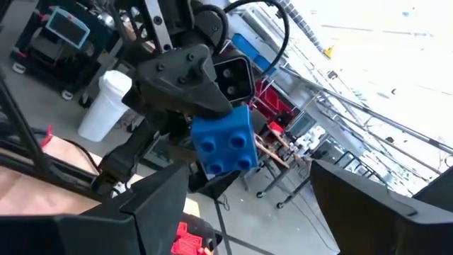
The remaining forward travel before the fingers are even with the block is 0.018 m.
The side-to-side move that centers the gripper on the block is 0.013 m left.
In the gripper's frame, the block sits relative to its pointing line, up or down, at 0.004 m up.
